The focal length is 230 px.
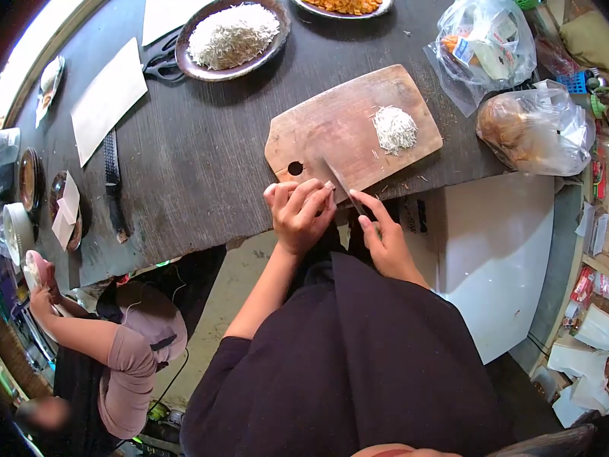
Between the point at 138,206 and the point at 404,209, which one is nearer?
the point at 138,206

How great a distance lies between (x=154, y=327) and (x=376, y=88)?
76.3cm

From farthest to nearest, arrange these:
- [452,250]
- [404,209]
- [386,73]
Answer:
[404,209]
[452,250]
[386,73]

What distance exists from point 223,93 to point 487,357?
3.852 ft

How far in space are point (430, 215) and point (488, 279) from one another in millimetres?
283

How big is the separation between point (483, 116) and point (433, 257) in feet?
1.331

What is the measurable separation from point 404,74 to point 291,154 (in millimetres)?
229

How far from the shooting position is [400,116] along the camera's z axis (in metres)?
0.303

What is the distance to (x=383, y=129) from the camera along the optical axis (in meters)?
0.312

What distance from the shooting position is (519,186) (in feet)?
1.588

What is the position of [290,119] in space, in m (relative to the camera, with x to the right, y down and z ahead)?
(-0.022, -0.157, 0.312)

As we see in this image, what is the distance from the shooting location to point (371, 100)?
0.304 m

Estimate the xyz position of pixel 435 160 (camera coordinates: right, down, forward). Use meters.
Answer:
(0.218, -0.118, 0.338)

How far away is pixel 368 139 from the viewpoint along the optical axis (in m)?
0.322

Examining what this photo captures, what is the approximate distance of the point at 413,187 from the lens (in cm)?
35.6

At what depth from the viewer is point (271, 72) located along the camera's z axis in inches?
11.92

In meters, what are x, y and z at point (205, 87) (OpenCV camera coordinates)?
(-0.163, -0.230, 0.305)

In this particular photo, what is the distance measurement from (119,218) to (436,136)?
59.6cm

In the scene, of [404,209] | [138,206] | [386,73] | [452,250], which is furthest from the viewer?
[404,209]

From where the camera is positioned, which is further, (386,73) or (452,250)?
(452,250)

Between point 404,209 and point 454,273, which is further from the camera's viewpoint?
point 404,209

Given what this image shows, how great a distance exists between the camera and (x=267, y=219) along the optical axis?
367 millimetres

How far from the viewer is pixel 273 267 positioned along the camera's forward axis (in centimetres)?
37.0
